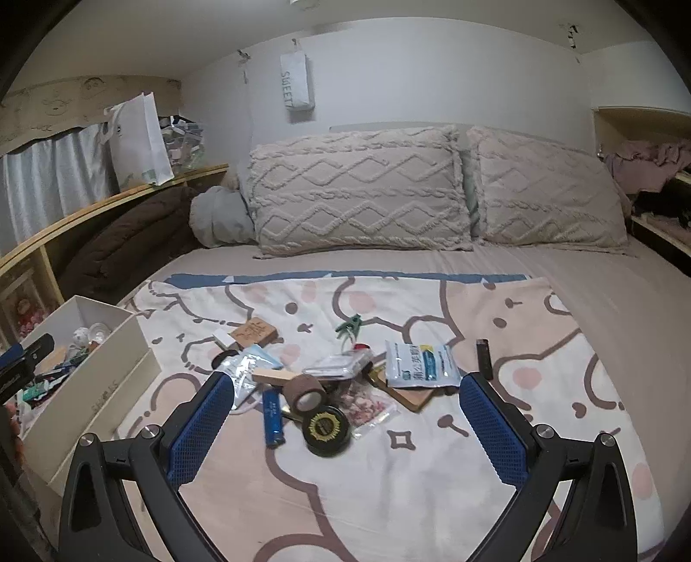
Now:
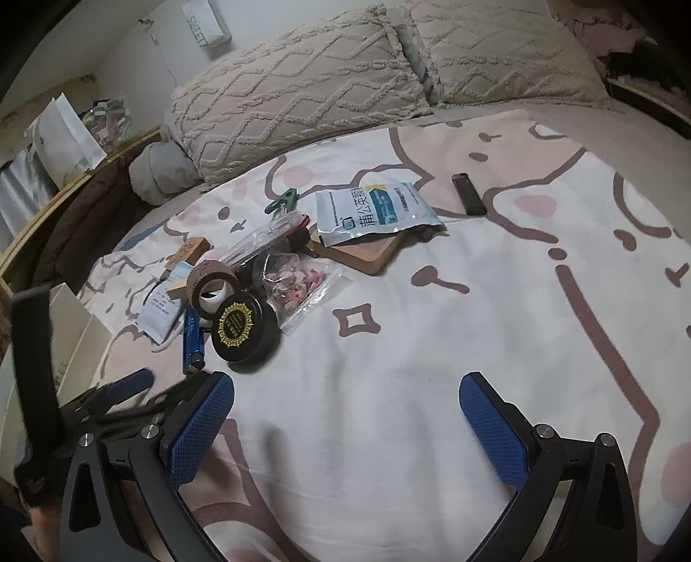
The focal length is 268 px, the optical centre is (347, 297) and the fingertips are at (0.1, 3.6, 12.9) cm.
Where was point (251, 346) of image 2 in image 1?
[335, 443]
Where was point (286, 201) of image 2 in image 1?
[353, 326]
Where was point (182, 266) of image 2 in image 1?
[256, 349]
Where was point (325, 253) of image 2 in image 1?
[384, 388]
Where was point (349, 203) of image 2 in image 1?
[408, 359]
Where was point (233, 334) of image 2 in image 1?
[322, 433]
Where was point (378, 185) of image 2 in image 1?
[428, 346]
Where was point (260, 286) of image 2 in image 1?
[339, 402]
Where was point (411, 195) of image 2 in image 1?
[448, 360]
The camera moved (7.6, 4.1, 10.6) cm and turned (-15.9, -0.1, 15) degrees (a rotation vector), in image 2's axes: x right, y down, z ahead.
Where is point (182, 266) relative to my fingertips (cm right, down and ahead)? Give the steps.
In image 1: (256, 349)
Lens distortion: too large to triangulate
Depth by eye ≈ 27.0 cm
Right of the camera ≈ -19.5 cm
Down from the camera ≈ -3.7 cm
Offset = (right, down, depth) - fingertips = (-19.5, -3.7, 27.0) - (0.1, 3.6, 12.9) = (-19.6, -7.3, 14.1) cm
Would closing now pinch that exact spot? no
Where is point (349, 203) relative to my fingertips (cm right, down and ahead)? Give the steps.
In image 1: (408, 359)
Lens distortion: too large to triangulate
Depth by eye ≈ 20.5 cm
Right of the camera ≈ 0.1 cm
Down from the camera ≈ -7.6 cm
Offset = (right, down, depth) - fingertips = (0.1, -7.6, 20.5) - (0.1, 3.6, 12.9) = (0.0, -11.2, 7.6) cm
Would closing now pinch that exact spot? no
